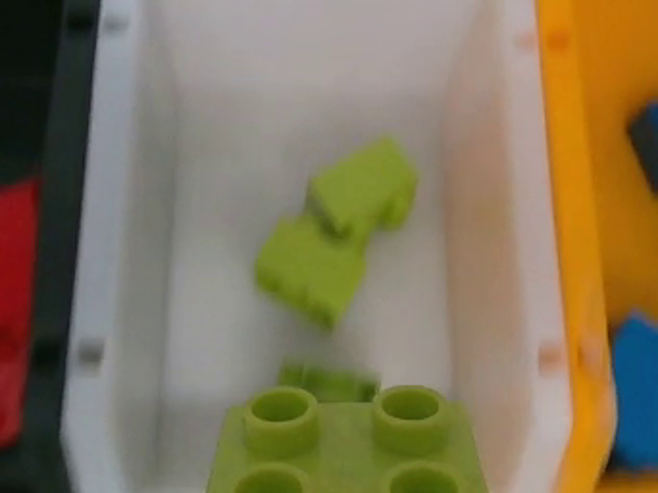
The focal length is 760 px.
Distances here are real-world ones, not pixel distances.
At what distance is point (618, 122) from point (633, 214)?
1.48 inches

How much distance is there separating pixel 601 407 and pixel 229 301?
0.129 meters

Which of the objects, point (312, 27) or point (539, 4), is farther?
point (312, 27)

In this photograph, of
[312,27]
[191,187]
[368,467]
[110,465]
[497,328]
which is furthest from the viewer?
[191,187]

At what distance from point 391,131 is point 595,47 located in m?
0.077

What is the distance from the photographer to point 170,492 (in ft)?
0.786

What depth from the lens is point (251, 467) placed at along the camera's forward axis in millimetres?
85

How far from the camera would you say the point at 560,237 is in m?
0.193

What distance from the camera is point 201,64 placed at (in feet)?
0.860

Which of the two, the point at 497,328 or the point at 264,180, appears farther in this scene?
the point at 264,180

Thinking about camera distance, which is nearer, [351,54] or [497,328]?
[497,328]

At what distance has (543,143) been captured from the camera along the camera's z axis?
201mm

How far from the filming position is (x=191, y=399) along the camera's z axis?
24.9 cm

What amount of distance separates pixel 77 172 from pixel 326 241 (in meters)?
0.078

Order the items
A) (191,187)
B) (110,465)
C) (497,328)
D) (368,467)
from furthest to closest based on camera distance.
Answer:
(191,187)
(497,328)
(110,465)
(368,467)

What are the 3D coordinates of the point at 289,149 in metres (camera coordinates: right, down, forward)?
(-0.014, -0.035, 0.277)

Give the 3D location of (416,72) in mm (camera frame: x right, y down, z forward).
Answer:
(31, -61, 268)

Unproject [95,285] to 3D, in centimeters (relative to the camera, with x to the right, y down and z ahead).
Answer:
(-5.6, 0.9, 18.1)

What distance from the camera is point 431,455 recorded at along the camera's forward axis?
8.6cm

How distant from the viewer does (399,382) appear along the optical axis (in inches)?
10.06

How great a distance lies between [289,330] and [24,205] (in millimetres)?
93

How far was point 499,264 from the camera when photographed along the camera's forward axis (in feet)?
0.680

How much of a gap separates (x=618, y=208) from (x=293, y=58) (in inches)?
5.16
